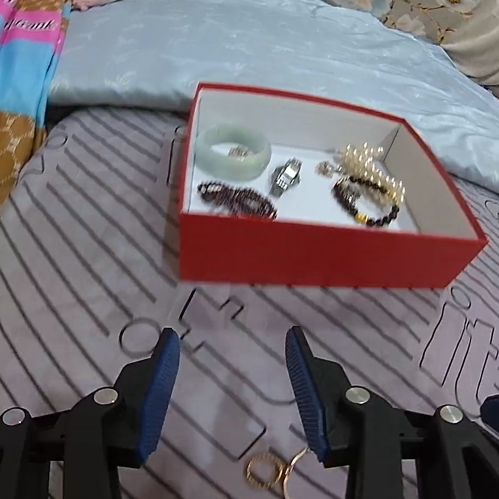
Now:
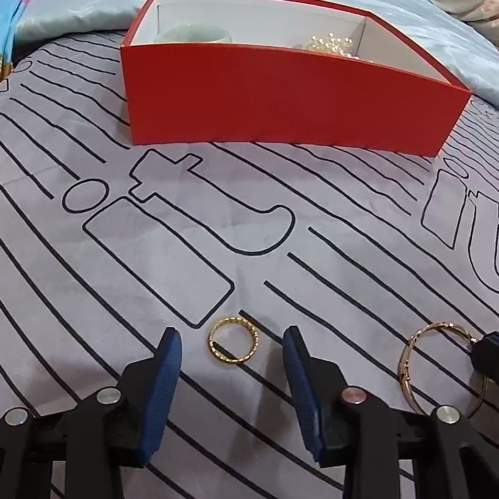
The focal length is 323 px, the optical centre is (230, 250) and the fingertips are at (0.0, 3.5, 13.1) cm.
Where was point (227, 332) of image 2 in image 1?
[259, 466]
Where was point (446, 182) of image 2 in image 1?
[449, 317]
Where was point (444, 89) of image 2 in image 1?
[464, 244]
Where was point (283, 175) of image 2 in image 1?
[310, 325]
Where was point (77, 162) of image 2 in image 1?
[128, 297]
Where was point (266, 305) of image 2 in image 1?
[288, 443]
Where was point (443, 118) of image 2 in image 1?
[458, 263]
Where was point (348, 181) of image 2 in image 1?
[365, 330]
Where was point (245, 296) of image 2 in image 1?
[274, 438]
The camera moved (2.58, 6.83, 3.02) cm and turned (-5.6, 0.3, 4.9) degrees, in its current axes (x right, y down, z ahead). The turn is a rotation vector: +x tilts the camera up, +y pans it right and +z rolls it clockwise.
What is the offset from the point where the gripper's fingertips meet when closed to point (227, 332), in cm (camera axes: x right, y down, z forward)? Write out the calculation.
Same point in image 1: (259, 466)
Lens distortion: too large to triangulate
Depth ≈ 13.1 cm
Right of the camera = (x − centre x) × depth / focal length = (227 − 230) × 13.1 / 323 = -0.1 cm
Down from the camera = (y − centre y) × depth / focal length = (332 − 250) × 13.1 / 323 = 3.3 cm
Offset = (right, down, depth) − fingertips = (-0.1, 3.3, 13.1) − (0.0, 3.5, 13.1) = (-0.1, -0.2, 0.0) cm
Between the fingers? yes
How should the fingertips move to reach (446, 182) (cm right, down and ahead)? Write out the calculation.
Same point in image 1: (449, 317)
Lens distortion: too large to triangulate
Depth ≈ 19.7 cm
Right of the camera ≈ 16.0 cm
Down from the camera ≈ -5.1 cm
Offset = (right, down, depth) − fingertips = (16.0, -5.1, 19.7) − (0.0, 3.5, 13.1) = (16.0, -8.6, 6.6) cm
Between the fingers? no
